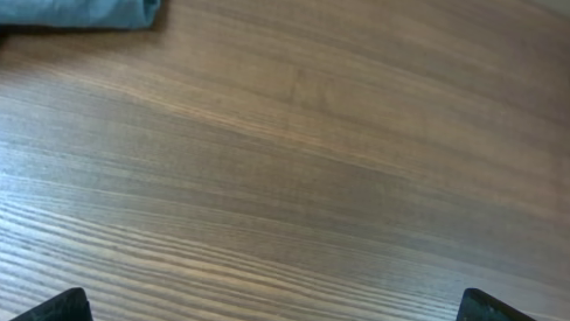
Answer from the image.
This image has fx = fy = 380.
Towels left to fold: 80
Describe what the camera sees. A brown wood-grain surface fills most of the view, with lighter streaks running across it. Part of a blue-grey item that looks like cloth is at the top left. The dark tips of what look like gripper fingers show at the two bottom corners.
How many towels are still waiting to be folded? There are 80 towels left to fold.
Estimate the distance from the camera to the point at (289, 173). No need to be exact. 38cm
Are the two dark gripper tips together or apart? Apart
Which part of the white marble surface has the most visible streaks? The surface isn't white marble; it's brown with a wood grain, and the streaks stand out most near the bottom.
